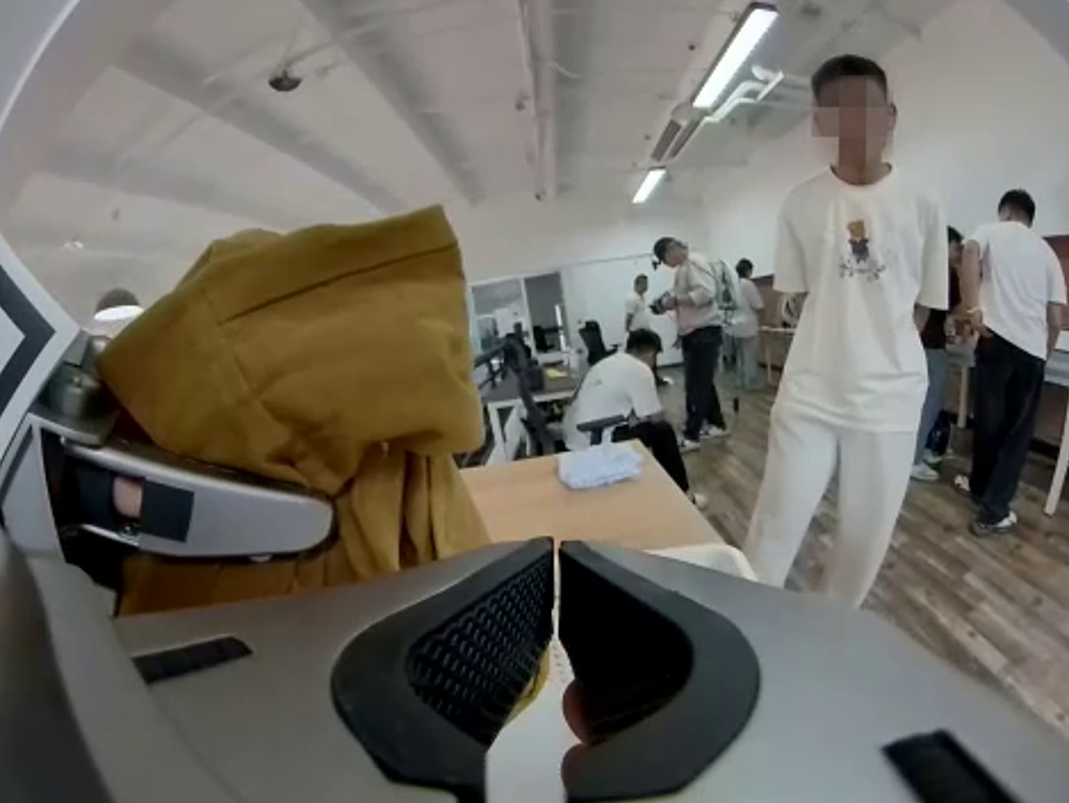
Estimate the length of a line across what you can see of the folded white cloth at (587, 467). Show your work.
True span ≈ 22.2 cm
Endpoints: (558, 473), (639, 457)
Apparent span = √((639 - 558)² + (473 - 457)²) = 83 px
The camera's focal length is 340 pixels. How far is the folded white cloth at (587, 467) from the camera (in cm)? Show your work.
Distance from the camera = focal length · true span / apparent span = 340 · 22.2 / 83 = 90.9 cm
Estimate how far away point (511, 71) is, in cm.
242.8
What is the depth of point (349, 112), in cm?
253.3
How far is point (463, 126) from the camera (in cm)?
318.5
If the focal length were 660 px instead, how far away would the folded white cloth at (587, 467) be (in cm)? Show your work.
Distance from the camera = focal length · true span / apparent span = 660 · 22.2 / 83 = 176.5 cm
